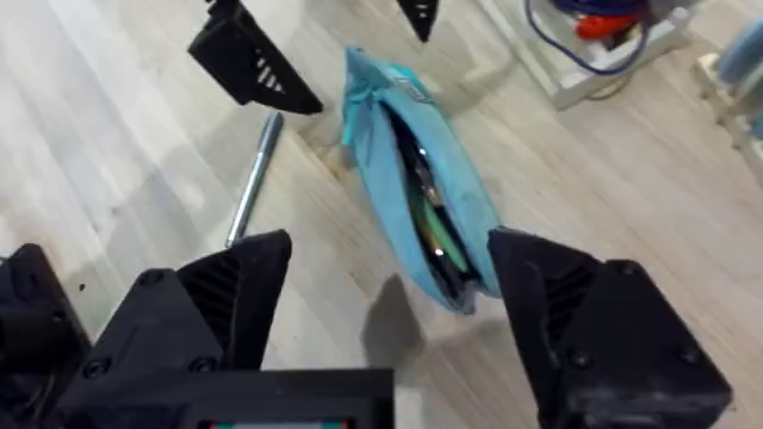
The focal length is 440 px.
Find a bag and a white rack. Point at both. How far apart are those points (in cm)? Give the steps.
Bag: pixel (438, 232), depth ~ 35.0 cm
White rack: pixel (568, 82), depth ~ 34.5 cm
Difference in the image plane ~ 15.7 cm
Depth difference = 35.0 - 34.5 = 0.5 cm
Straight-line distance = sqrt(difference in the image plane**2 + depth difference**2) = sqrt(15.7**2 + 0.5**2) = 15.7 cm
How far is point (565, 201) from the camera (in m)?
0.36
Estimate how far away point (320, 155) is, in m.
0.42
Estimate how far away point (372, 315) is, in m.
0.38
